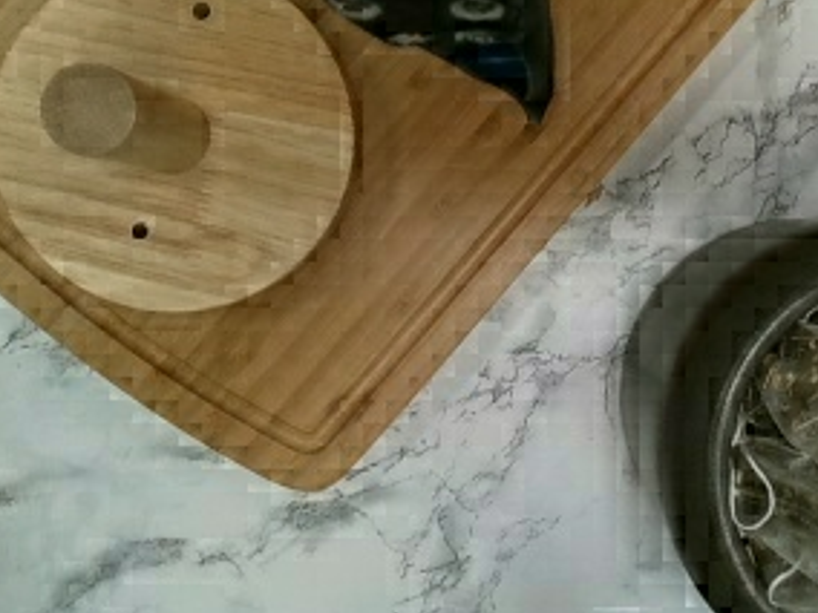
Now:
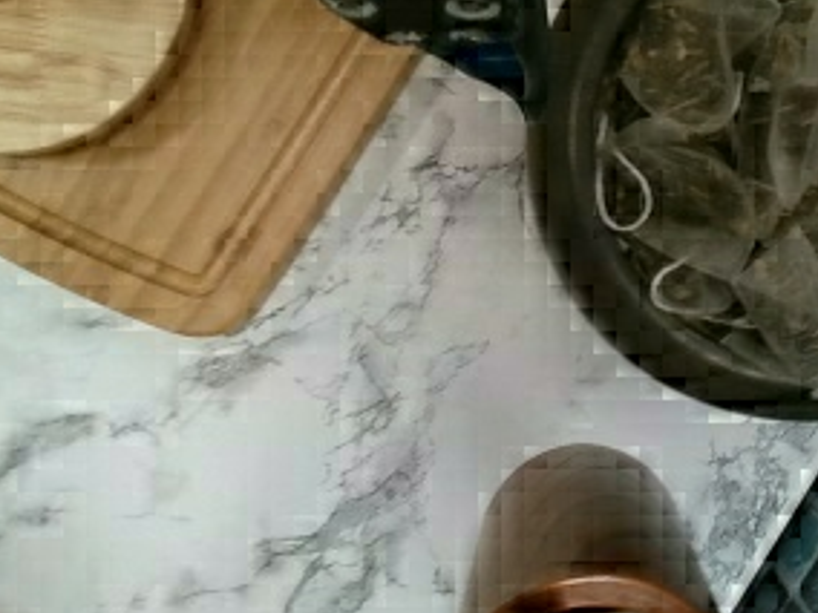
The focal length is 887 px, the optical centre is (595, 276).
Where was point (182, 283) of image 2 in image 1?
[293, 438]
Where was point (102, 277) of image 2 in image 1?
[218, 423]
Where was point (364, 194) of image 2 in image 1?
[465, 368]
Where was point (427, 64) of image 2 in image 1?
[541, 261]
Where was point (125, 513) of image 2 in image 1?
out of view
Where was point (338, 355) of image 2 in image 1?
[419, 514]
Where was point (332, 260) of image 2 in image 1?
[427, 425]
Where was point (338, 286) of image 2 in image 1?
[429, 449]
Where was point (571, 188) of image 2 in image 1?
[704, 482]
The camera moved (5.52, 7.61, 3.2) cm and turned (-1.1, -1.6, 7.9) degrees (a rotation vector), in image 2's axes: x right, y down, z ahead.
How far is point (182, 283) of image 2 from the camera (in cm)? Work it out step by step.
Match in image 1: (293, 438)
Lens distortion: small
Corrected for the turn = (293, 438) rotated by (1.1, 1.6, -7.9) degrees = (345, 457)
Parallax in y = 457 - 283 = 174 px
Pixels from centre = 457 - 276 = 181 px
Depth = (focal length * move down - pixels from centre * move ahead) / parallax = (887 * 7.61 - 181 * 3.2) / 174 = (6750.07 - 579.2) / 174 = 6170.87 / 174 = 35.5 cm
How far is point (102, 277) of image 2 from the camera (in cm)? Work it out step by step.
Match in image 1: (218, 423)
Lens distortion: small
Corrected for the turn = (218, 423) rotated by (1.1, 1.6, -7.9) degrees = (270, 452)
Parallax in y = 452 - 277 = 175 px
Pixels from centre = 452 - 276 = 176 px
Depth = (focal length * move down - pixels from centre * move ahead) / parallax = (887 * 7.61 - 176 * 3.2) / 175 = (6750.07 - 563.2) / 175 = 6186.87 / 175 = 35.4 cm
